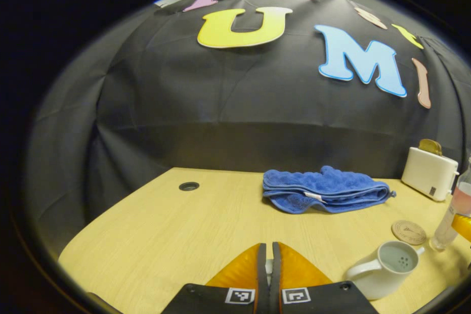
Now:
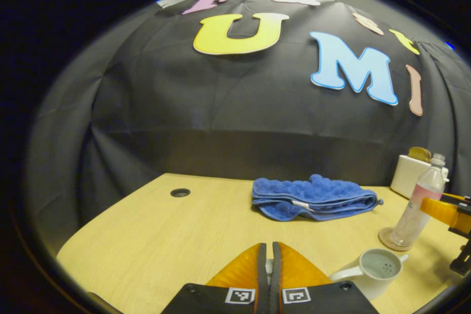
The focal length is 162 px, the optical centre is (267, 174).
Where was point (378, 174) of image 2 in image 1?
[389, 166]
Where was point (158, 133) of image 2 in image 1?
[165, 128]
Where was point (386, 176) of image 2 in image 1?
[397, 168]
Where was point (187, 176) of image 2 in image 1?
[196, 170]
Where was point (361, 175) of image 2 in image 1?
[372, 167]
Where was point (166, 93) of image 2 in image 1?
[172, 88]
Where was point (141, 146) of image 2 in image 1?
[148, 141]
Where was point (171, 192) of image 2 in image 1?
[180, 186]
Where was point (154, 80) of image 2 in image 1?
[159, 75]
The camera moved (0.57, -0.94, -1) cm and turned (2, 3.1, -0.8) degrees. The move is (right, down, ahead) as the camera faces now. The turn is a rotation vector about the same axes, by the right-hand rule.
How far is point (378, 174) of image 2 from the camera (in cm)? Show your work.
Same point in image 1: (389, 166)
Lens distortion: too large to triangulate
Depth ≈ 54.5 cm
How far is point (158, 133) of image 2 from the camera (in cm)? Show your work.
Same point in image 1: (165, 128)
Lens distortion: too large to triangulate
Depth ≈ 46.8 cm
